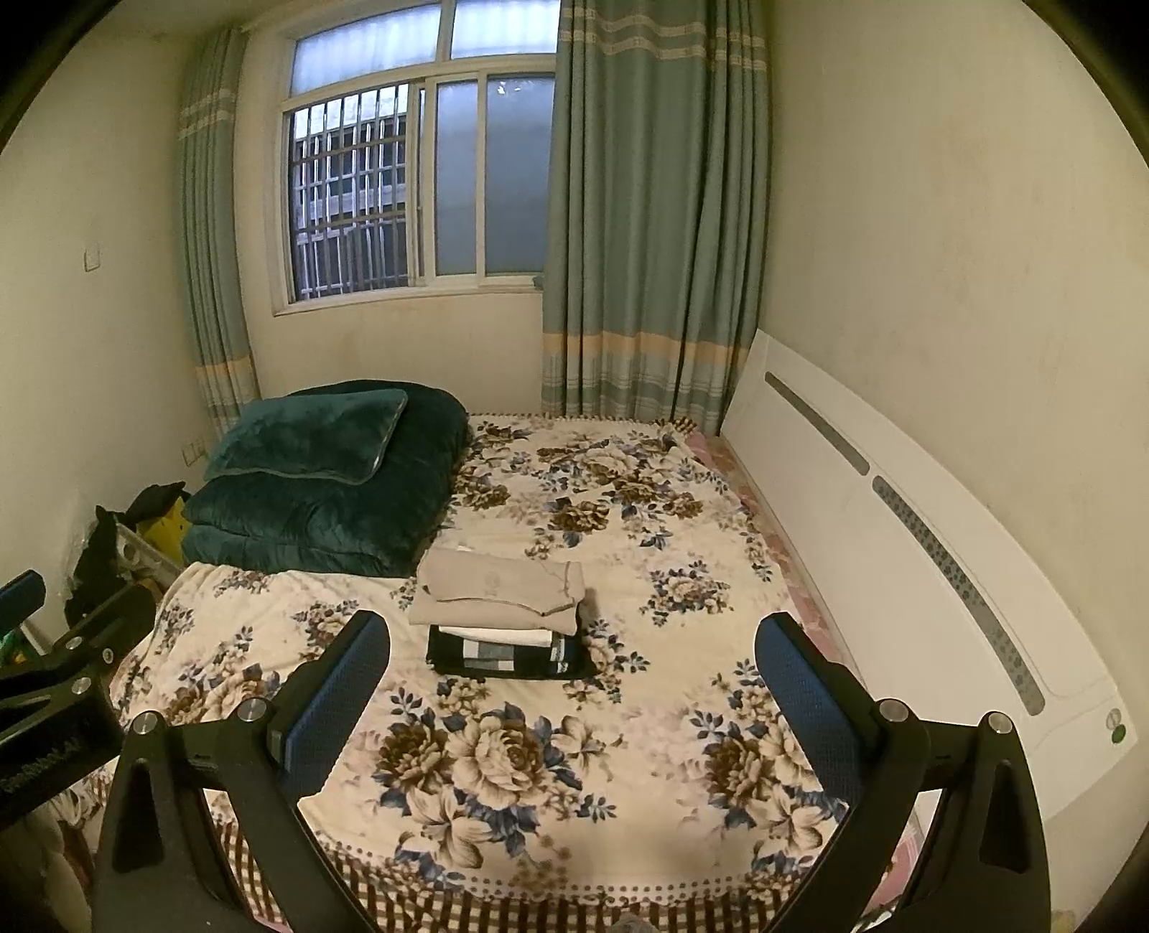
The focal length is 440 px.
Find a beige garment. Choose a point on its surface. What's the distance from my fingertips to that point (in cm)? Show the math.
Where the fingertips would meet: at (574, 609), depth ≈ 12.9 cm
Beige garment: at (544, 588), depth ≈ 83.9 cm
Ahead = object depth - fingertip depth = 83.9 - 12.9 = 71.0 cm
Right of the fingertips ≈ -5.2 cm
Down from the fingertips ≈ 15.7 cm
Total distance = √(ahead² + right² + down²) = √(71.0² + (-5.2)² + 15.7²) = 72.9 cm
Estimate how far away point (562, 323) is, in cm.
168.1
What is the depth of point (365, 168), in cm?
151.8
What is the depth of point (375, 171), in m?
1.534
